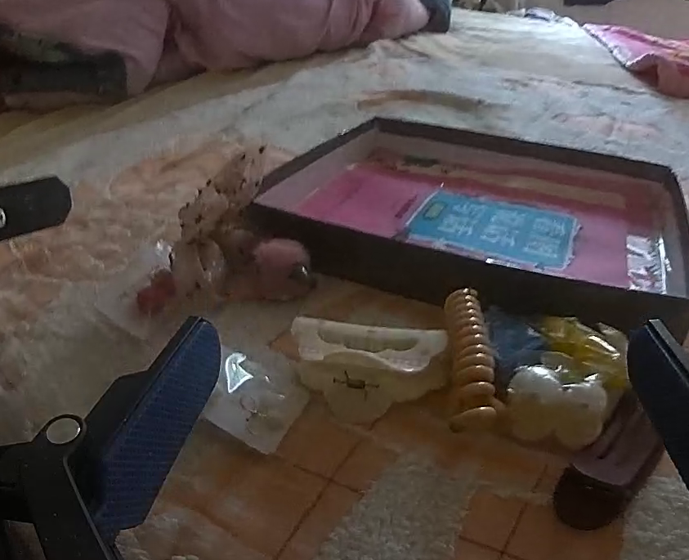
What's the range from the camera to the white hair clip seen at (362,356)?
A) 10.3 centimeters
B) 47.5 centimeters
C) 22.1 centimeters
C
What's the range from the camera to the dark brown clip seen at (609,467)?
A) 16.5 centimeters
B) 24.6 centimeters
A
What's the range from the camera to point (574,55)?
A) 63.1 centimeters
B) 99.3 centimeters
B
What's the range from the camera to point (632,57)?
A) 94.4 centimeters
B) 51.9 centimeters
A
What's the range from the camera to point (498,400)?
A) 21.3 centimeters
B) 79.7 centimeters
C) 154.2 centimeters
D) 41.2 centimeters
A
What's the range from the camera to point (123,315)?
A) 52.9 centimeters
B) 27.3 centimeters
B
